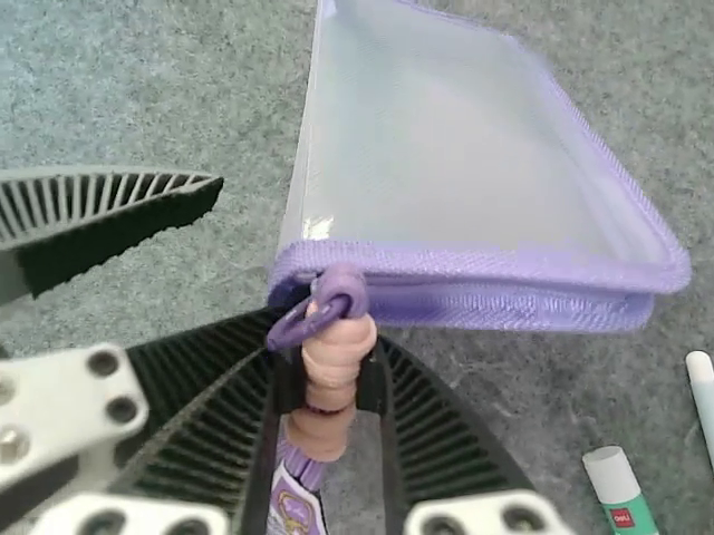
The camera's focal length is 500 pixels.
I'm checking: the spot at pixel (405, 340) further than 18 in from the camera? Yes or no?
no
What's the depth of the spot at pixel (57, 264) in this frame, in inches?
approximately 4.6 in
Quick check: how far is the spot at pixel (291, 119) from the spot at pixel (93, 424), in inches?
approximately 9.6 in
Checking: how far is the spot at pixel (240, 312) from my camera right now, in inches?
approximately 11.1 in
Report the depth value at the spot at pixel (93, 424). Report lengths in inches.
approximately 3.6 in
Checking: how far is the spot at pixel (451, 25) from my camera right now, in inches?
approximately 12.6 in
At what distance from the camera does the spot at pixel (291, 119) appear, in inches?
approximately 12.0 in
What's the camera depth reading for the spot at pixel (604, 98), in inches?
approximately 12.0 in
